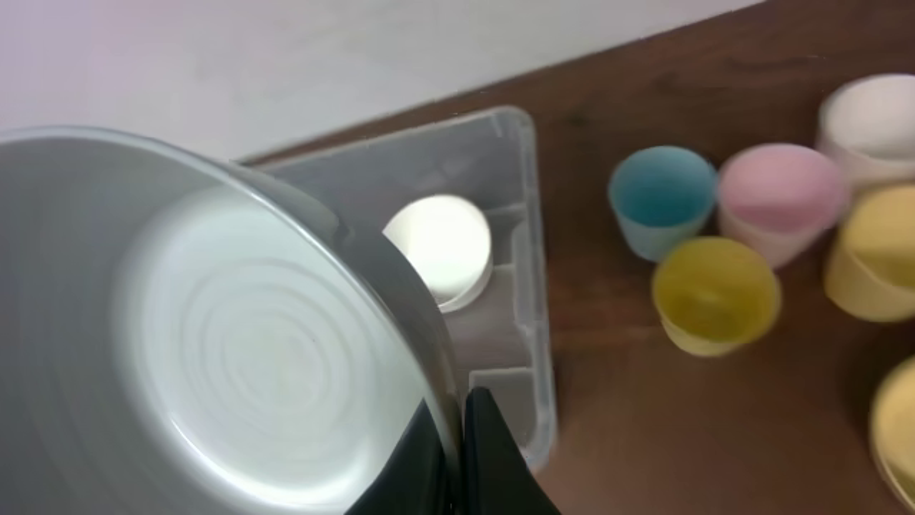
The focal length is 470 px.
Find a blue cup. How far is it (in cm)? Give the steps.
Position in the image: (661, 200)
Endpoints: (619, 226), (706, 163)
Size in pixels = √((706 − 619)² + (226 − 163)²) = 107 px
Real size ≈ 7.9 cm
Distance = focal length × real size / size in pixels = 470 × 7.9 / 107 = 34.7 cm
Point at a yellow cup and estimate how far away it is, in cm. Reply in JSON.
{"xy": [714, 292], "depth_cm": 35.7}
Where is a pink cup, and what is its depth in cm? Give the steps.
Position in the image: (781, 200)
Endpoints: (746, 244), (810, 149)
Size in pixels = √((810 − 746)² + (244 − 149)²) = 115 px
Real size ≈ 8.2 cm
Distance = focal length × real size / size in pixels = 470 × 8.2 / 115 = 33.5 cm
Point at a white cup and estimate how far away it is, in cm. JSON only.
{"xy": [872, 128], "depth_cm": 33.8}
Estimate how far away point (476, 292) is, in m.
0.438
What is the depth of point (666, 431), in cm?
35.8
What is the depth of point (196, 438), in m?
0.134
